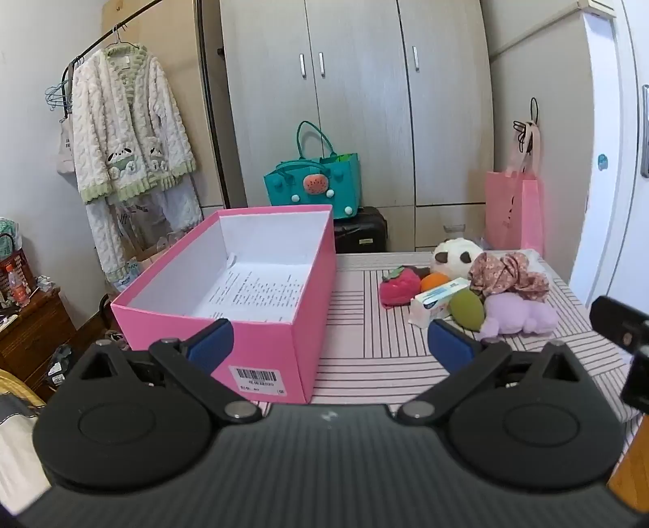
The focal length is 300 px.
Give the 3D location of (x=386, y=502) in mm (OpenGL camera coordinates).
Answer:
(10, -40, -35)

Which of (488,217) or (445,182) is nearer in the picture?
(488,217)

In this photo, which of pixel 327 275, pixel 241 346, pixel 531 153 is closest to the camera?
pixel 241 346

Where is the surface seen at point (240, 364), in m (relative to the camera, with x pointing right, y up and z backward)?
(-0.079, -0.103, -0.255)

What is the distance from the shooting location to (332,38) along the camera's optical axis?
94.8cm

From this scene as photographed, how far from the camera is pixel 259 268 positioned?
0.531 metres

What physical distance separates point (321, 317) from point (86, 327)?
1684mm

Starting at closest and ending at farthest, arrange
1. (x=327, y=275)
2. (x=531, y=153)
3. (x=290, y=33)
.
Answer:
(x=327, y=275) → (x=531, y=153) → (x=290, y=33)

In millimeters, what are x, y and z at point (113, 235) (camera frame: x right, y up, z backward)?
(-845, 60, -984)

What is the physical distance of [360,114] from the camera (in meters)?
1.075

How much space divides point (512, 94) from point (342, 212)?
785 millimetres

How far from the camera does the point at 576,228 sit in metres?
0.544

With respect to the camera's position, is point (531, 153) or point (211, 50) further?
point (211, 50)

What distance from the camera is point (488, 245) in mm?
1039

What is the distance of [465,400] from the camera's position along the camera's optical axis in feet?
0.207

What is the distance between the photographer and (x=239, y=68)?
3.356ft

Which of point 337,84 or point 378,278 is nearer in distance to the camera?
point 378,278

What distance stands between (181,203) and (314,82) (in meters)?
0.828

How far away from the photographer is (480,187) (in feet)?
3.772

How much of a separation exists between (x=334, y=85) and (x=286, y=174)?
40.6 centimetres

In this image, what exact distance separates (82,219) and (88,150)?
2.400 ft

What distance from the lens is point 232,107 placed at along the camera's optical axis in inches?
43.22

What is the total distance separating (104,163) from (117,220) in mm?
266
